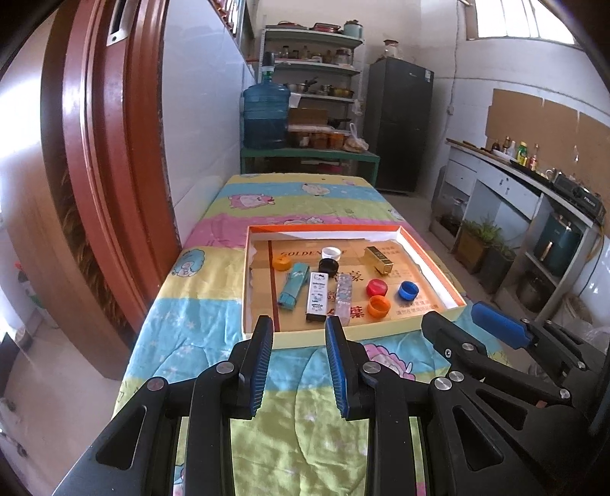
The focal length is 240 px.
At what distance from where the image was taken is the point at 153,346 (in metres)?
0.228

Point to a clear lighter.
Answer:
(343, 300)

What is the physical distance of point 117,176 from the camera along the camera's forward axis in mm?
226

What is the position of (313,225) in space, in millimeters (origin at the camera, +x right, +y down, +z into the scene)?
(23, -65, 417)

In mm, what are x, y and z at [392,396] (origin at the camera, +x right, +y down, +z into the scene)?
(29, 43, 61)

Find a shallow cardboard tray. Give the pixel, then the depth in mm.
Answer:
[381,330], 253 mm

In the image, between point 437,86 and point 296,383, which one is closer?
point 296,383

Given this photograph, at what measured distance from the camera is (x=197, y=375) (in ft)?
0.685

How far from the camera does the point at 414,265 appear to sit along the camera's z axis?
1.265 ft

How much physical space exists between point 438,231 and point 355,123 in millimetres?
1380

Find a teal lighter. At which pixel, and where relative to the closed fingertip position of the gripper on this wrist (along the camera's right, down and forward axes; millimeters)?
(294, 285), offset (-9, -3, 179)

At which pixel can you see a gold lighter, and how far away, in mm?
(379, 259), 359 mm

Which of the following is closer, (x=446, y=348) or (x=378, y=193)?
(x=446, y=348)

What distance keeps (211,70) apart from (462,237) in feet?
5.207

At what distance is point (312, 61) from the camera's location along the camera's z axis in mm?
1665

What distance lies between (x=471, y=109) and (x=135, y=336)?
8.787 feet

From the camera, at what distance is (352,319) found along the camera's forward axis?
0.939 ft

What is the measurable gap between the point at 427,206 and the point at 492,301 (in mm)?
1379

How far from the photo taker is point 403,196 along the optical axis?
2.290 m

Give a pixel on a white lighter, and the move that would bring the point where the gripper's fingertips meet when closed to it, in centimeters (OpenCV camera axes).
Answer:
(317,297), offset (2.1, 1.1, 16.7)

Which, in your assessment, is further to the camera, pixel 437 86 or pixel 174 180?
pixel 437 86

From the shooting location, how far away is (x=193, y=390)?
2.45 inches

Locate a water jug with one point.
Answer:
(265, 114)
